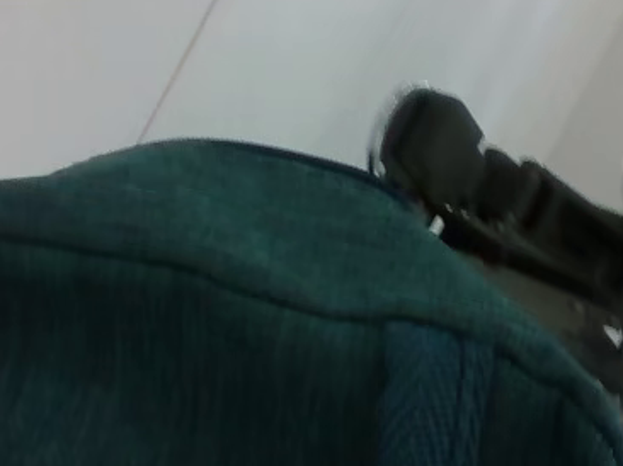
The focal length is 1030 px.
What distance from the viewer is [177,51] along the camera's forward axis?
0.711 metres

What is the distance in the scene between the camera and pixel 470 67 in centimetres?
120.9

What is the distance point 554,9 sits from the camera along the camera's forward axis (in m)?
1.377

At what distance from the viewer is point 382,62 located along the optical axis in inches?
39.40

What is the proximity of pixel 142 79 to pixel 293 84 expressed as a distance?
205mm

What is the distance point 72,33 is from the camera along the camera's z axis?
24.06 inches

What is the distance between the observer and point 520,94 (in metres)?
1.432

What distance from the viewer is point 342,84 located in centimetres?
95.0

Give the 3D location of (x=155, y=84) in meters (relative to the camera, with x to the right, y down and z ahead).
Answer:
(-0.105, -0.100, 0.704)

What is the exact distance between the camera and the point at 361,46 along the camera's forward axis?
0.945m

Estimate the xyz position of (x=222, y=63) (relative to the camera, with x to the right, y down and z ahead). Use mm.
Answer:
(-65, -124, 763)

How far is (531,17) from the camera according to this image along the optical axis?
51.96 inches

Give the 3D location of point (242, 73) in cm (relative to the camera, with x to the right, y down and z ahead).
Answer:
(-5.2, -12.1, 79.3)

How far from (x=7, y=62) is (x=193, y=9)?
16.2 centimetres
